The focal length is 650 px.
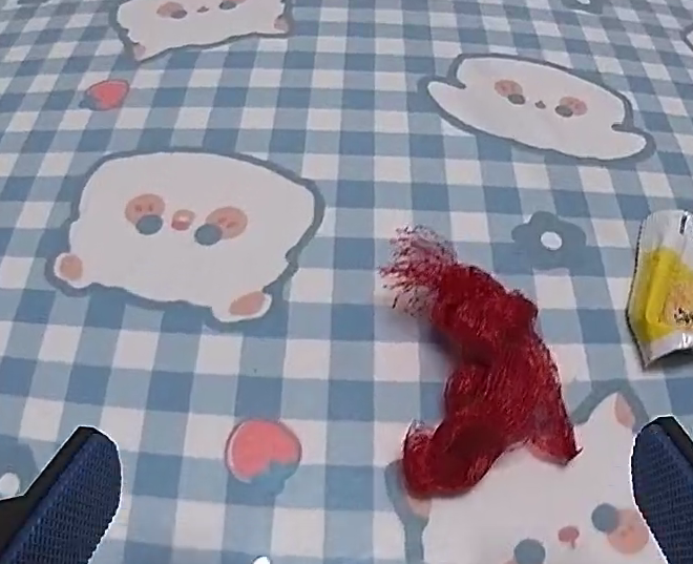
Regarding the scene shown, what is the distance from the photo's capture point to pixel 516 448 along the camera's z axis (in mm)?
194

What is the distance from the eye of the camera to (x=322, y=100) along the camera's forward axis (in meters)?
0.287

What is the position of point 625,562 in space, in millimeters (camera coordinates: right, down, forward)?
(85, 87, 173)

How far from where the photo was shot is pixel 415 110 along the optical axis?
0.284 m

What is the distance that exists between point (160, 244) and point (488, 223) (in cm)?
12.7

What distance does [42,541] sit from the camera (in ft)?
0.270

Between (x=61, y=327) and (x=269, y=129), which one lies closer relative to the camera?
(x=61, y=327)

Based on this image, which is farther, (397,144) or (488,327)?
(397,144)

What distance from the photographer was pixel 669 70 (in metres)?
0.313

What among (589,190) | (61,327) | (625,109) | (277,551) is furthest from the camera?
(625,109)

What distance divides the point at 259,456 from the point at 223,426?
0.051 ft

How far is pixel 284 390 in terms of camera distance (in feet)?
0.679

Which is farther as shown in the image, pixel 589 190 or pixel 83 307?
pixel 589 190

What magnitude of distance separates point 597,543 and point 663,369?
2.76 inches

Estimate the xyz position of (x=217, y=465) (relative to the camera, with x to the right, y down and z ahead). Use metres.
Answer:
(-0.040, 0.057, 0.192)

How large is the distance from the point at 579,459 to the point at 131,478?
0.141m

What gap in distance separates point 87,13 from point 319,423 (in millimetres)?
281

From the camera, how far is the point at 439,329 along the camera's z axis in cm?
20.0

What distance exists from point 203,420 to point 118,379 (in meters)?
0.034

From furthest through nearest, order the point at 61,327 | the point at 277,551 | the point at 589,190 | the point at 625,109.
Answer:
1. the point at 625,109
2. the point at 589,190
3. the point at 61,327
4. the point at 277,551

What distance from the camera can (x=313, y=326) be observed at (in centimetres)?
22.1

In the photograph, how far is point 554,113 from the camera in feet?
0.939

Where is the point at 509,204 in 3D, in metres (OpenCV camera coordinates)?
(0.065, -0.031, 0.253)
